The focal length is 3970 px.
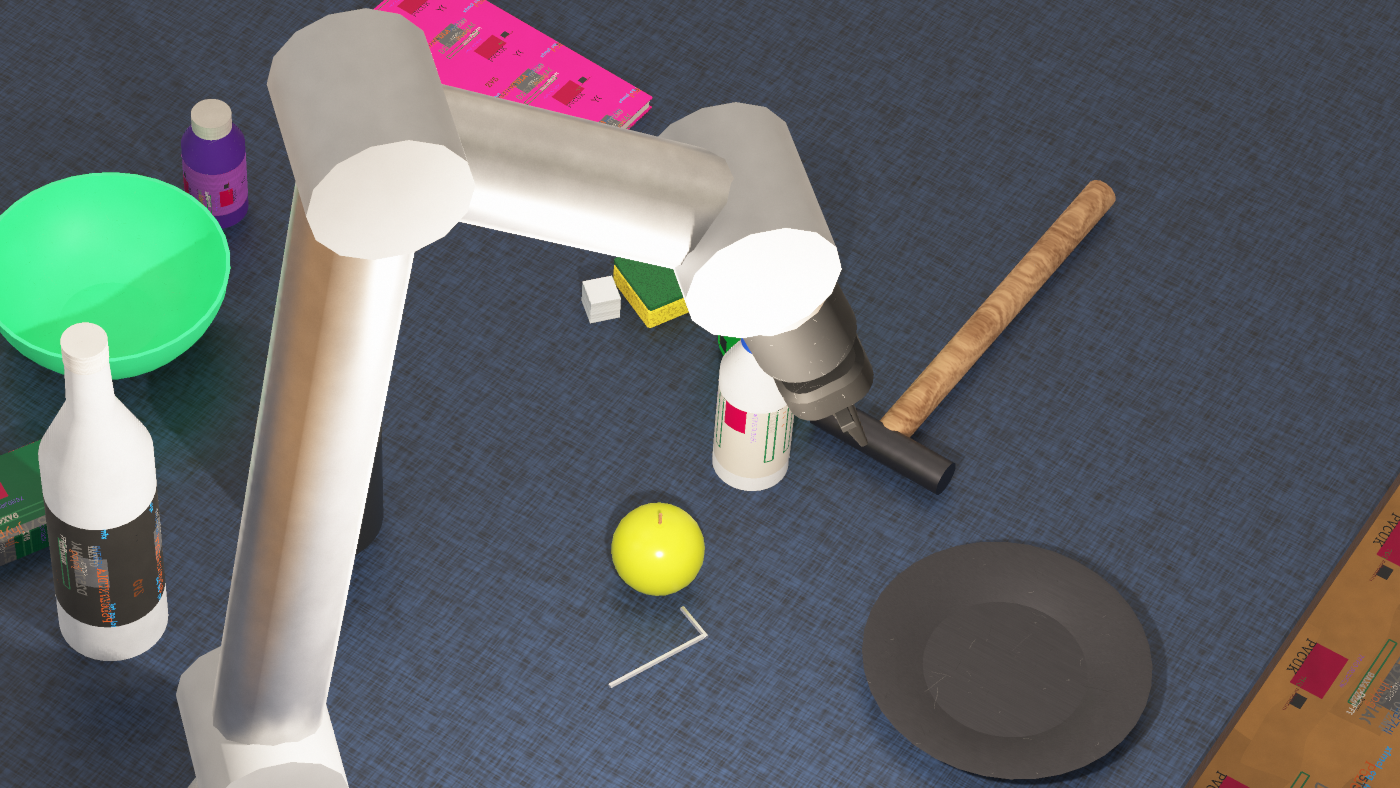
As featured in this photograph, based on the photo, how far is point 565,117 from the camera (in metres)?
2.214

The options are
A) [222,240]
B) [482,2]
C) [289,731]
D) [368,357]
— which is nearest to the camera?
[368,357]

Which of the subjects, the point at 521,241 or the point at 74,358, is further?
the point at 521,241

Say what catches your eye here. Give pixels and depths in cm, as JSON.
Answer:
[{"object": "cube", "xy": [601, 299], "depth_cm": 295.9}, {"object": "bowl", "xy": [110, 269], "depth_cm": 297.6}]

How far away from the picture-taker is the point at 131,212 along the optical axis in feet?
9.752

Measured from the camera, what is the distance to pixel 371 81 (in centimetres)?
212.0

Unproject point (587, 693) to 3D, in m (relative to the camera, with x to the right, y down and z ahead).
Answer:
(-0.078, 0.208, 2.761)

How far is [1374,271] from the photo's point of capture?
9.999ft

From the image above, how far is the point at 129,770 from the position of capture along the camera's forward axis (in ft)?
8.863

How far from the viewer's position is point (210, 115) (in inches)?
116.13

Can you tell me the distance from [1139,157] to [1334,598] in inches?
37.21

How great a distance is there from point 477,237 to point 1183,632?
2.041 ft

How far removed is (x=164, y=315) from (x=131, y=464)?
352mm

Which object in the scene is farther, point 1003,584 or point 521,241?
point 521,241

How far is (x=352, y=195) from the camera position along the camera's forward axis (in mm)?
2116

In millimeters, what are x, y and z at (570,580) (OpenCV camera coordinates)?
(-92, 132, 2822)

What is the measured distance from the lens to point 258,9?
316.4 centimetres

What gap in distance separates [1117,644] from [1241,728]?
1.060 m
